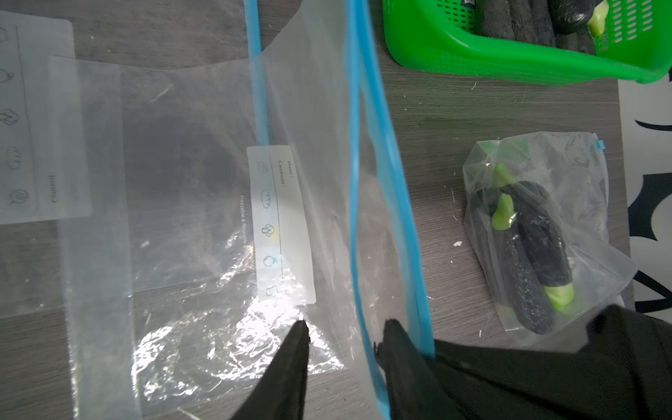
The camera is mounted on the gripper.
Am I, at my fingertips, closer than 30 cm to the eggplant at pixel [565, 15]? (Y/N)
N
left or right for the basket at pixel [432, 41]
Right
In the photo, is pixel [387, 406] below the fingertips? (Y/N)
Y
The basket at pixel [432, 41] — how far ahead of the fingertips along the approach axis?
Around 15.9 cm
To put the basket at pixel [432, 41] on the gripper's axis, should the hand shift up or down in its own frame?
Up
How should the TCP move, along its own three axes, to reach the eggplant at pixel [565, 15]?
Right 26.0 cm, up 14.7 cm and forward 27.1 cm
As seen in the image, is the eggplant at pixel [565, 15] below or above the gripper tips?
Above
